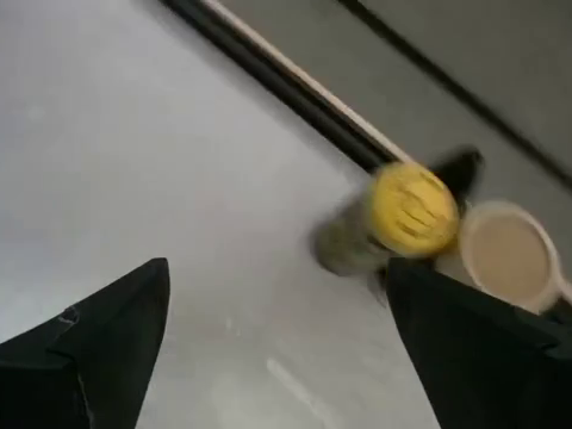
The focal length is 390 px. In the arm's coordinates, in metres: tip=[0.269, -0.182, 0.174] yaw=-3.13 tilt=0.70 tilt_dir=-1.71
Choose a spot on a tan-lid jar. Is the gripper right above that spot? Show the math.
Tan-lid jar: at (510, 253)
Going straight down, the gripper lands at: (233, 321)
Gap right in the picture ≈ 0.139 m
Gap up in the picture ≈ 0.029 m
Picture right, in the arm's axes = (cos(yaw), sin(yaw)) = (cos(-3.13), sin(-3.13)) = (-1.000, -0.012)
Picture up, in the arm's axes = (-sin(yaw), cos(yaw)) = (0.012, -1.000)
Move = gap right × picture right + gap up × picture up = 0.139 × (-1.000, -0.012) + 0.029 × (0.012, -1.000) = (-0.139, -0.031) m
Goal = tip + move = (0.269, -0.182) + (-0.139, -0.031) = (0.130, -0.213) m
Distance to move = √((-0.139)² + (-0.031)²) = 0.142 m
Lined up (within 0.02 m)? 0.142 ≥ 0.02, so no
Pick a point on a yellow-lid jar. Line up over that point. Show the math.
Yellow-lid jar: at (410, 213)
Going straight down, the gripper lands at: (233, 321)
Gap right in the picture ≈ 0.086 m
Gap up in the picture ≈ 0.050 m
Picture right, in the arm's axes = (cos(yaw), sin(yaw)) = (cos(-3.13), sin(-3.13)) = (-1.000, -0.012)
Picture up, in the arm's axes = (-sin(yaw), cos(yaw)) = (0.012, -1.000)
Move = gap right × picture right + gap up × picture up = 0.086 × (-1.000, -0.012) + 0.050 × (0.012, -1.000) = (-0.085, -0.051) m
Goal = tip + move = (0.269, -0.182) + (-0.085, -0.051) = (0.184, -0.233) m
Distance to move = √((-0.085)² + (-0.051)²) = 0.099 m
Lined up already (within 0.02 m)? 0.099 ≥ 0.02, so no
